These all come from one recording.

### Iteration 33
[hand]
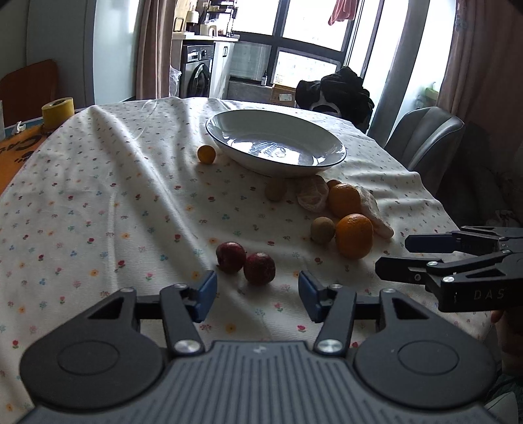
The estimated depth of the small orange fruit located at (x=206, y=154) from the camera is 306 millimetres.
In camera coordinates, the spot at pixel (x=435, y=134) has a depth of 832 millimetres.

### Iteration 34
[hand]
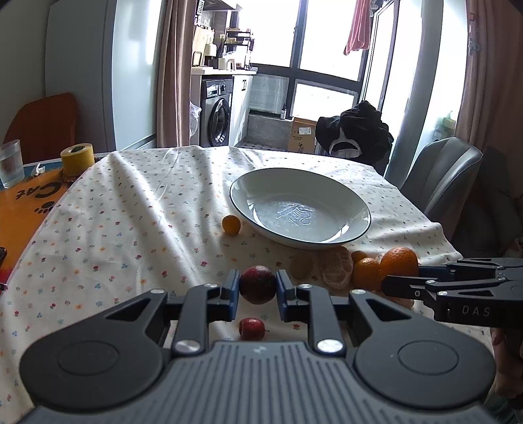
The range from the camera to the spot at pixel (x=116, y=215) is 321 millimetres.
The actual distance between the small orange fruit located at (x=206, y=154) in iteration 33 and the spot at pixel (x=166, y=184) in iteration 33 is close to 70 millimetres.
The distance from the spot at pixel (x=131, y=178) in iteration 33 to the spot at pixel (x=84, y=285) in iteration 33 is 144 millimetres.

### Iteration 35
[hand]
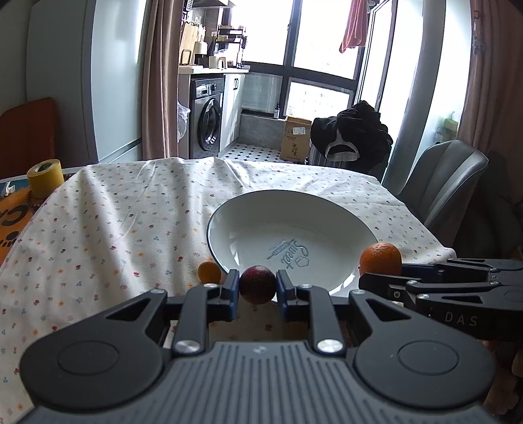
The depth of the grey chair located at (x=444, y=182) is 902 millimetres.
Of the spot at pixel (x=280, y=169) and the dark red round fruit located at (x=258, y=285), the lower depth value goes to the dark red round fruit located at (x=258, y=285).

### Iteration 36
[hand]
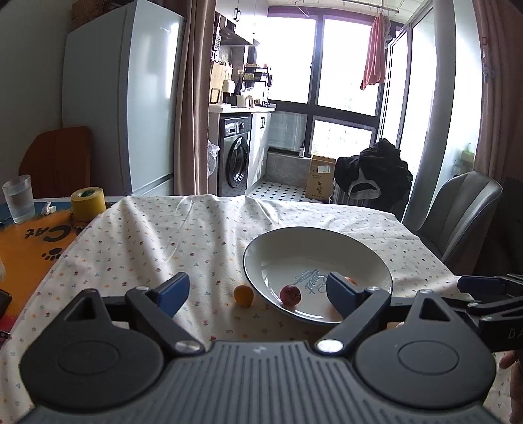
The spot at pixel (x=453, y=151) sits 1014 millimetres from the camera.
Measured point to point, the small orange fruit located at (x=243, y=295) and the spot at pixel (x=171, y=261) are 134 millimetres apart.
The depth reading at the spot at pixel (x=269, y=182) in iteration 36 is 2940 millimetres.
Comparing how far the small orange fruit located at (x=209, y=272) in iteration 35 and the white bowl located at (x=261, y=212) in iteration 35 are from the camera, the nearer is the small orange fruit.
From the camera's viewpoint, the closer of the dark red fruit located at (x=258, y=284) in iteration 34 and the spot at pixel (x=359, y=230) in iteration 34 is the dark red fruit located at (x=258, y=284) in iteration 34.
